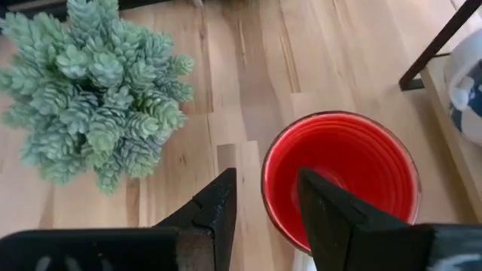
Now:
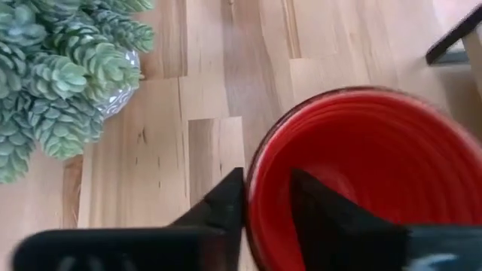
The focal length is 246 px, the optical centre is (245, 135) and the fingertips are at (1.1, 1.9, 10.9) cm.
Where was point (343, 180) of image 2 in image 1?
[337, 178]
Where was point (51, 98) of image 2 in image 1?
[136, 139]
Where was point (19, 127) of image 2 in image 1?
[115, 158]
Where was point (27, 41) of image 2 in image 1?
[125, 106]
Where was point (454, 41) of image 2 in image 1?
[416, 74]
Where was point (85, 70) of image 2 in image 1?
[157, 120]
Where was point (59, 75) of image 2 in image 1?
[144, 125]
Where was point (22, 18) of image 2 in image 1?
[124, 94]
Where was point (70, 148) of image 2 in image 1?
[146, 170]
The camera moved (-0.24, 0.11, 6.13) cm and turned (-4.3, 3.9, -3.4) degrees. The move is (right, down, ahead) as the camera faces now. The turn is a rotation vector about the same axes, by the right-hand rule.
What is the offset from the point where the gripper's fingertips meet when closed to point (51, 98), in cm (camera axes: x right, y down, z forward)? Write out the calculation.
Match in image 1: (136, 139)
Lens distortion: small
Without the rotation = (136, 139) rotated by (4.3, -3.9, 3.4) degrees = (116, 113)
Parallax in x = 116 - 51 = 65 px
Pixels from centre = 116 - 245 = -129 px
Depth = (focal length * move right - pixels from centre * move ahead) / parallax = (246 * (-0.24) - (-129) * 6.13) / 65 = (-59.04 - (-790.77)) / 65 = 731.73 / 65 = 11.3 cm
Right of the camera ≈ -9.1 cm
Down from the camera ≈ -1.7 cm
Offset = (right, down, depth) - fingertips = (-9.1, -1.7, 11.3) - (1.1, 1.9, 10.9) = (-10.2, -3.6, 0.4) cm
Between the fingers? no
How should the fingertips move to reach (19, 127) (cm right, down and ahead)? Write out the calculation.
Match in image 1: (115, 158)
Lens distortion: small
Without the rotation = (115, 158) rotated by (4.3, -3.9, 3.4) degrees = (93, 131)
Parallax in x = 93 - 19 = 74 px
Pixels from centre = 93 - 245 = -152 px
Depth = (focal length * move right - pixels from centre * move ahead) / parallax = (246 * (-0.24) - (-152) * 6.13) / 74 = (-59.04 - (-931.76)) / 74 = 872.72 / 74 = 11.8 cm
Right of the camera ≈ -11.0 cm
Down from the camera ≈ -0.4 cm
Offset = (right, down, depth) - fingertips = (-11.0, -0.4, 11.8) - (1.1, 1.9, 10.9) = (-12.1, -2.3, 0.9) cm
Between the fingers? no
